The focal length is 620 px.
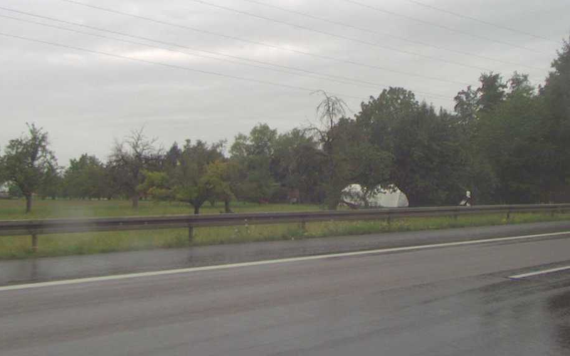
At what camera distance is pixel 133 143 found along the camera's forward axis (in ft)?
183

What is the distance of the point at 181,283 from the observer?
9.07 m

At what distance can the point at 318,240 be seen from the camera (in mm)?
16185

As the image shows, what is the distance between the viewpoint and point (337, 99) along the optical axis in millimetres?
45646

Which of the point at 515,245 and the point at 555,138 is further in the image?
the point at 555,138

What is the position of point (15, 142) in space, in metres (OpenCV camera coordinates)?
(-22.11, -2.80, 50.25)

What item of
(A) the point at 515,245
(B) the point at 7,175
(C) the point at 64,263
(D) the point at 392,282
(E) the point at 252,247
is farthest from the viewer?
(B) the point at 7,175

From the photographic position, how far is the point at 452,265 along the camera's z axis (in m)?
11.4

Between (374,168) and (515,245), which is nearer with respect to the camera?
(515,245)

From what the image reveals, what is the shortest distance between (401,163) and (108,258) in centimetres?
3951

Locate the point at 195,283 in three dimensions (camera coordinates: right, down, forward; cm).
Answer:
(-133, 150, 913)

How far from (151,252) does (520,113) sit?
165ft

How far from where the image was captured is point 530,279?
31.5 feet

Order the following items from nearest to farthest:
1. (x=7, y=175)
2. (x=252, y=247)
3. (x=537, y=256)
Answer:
(x=537, y=256) < (x=252, y=247) < (x=7, y=175)

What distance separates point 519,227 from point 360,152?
72.4 feet

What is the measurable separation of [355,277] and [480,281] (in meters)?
1.87

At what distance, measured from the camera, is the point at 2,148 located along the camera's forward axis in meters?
49.0

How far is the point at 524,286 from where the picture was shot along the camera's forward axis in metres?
9.16

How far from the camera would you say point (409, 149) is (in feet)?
158

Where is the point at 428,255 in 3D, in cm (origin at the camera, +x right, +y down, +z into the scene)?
(296, 155, 1300)

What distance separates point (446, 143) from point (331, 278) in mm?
38722

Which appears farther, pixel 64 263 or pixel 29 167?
pixel 29 167

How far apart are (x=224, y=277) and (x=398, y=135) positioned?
4011 cm
